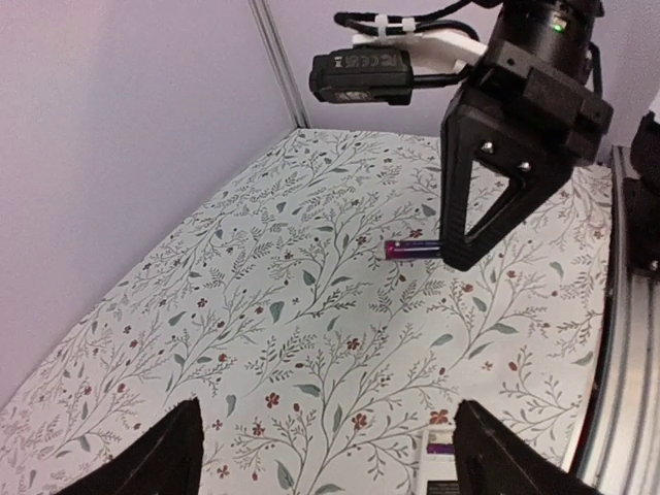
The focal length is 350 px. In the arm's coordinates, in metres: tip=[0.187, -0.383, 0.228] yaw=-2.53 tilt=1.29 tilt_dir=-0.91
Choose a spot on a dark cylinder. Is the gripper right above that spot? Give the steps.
Dark cylinder: pixel (553, 30)
Spot straight below the gripper: below the image
Error right in the image ≈ 0.128 m
Error up in the image ≈ 0.130 m
Image right, in the arm's axes = (cos(yaw), sin(yaw)) = (cos(-2.53), sin(-2.53)) = (-0.819, -0.574)
Image up, in the arm's axes = (-sin(yaw), cos(yaw)) = (0.574, -0.819)
Move = error right × image right + error up × image up = 0.128 × (-0.819, -0.574) + 0.130 × (0.574, -0.819) = (-0.030, -0.180) m
Goal = tip + move = (0.187, -0.383) + (-0.030, -0.180) = (0.157, -0.563) m
Length of the move = √((-0.030)² + (-0.180)²) = 0.182 m
Lined up (within 0.02 m)? 0.182 ≥ 0.02, so no
